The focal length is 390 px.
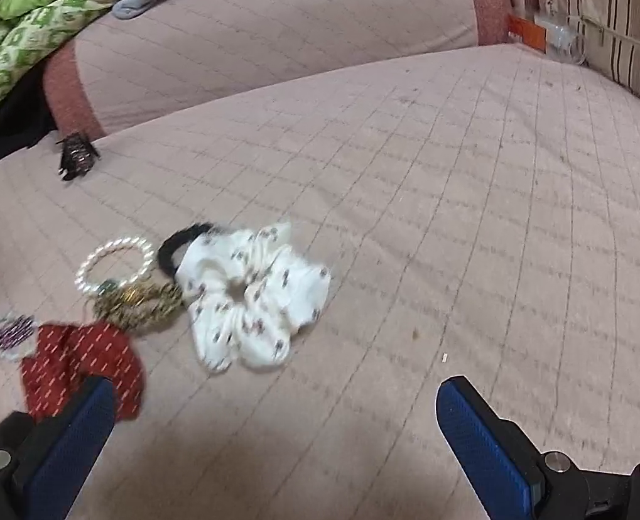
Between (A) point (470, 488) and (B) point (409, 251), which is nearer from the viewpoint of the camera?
(A) point (470, 488)

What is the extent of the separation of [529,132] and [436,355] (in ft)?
0.85

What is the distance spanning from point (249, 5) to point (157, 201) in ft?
1.13

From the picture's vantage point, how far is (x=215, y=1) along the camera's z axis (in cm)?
45.3

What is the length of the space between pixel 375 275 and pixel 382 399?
8.2 cm

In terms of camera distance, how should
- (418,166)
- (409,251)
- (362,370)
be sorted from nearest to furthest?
(362,370), (409,251), (418,166)

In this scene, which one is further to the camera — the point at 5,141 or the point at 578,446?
the point at 5,141

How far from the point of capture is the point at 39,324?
24.2 centimetres

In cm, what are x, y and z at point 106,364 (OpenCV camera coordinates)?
(-11.4, 5.7, 18.1)

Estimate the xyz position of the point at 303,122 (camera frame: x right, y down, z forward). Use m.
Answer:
(-0.016, -0.145, 0.390)

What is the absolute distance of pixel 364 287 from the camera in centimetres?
23.3

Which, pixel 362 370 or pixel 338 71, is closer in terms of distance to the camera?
pixel 362 370

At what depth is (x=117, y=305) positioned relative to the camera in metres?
0.24

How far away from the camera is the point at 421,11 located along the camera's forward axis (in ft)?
1.61

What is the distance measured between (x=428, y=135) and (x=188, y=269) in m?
0.25

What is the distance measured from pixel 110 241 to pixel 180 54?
341 millimetres

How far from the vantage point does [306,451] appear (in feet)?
0.55

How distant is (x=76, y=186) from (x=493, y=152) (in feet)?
1.47

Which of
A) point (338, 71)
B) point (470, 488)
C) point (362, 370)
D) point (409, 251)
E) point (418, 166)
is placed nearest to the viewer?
point (470, 488)

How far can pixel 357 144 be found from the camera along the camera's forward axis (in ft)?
1.12

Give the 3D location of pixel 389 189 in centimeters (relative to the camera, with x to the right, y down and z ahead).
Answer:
(5.4, -5.5, 29.4)

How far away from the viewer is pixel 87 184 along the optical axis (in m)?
0.39

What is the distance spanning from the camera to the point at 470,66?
45.3 cm
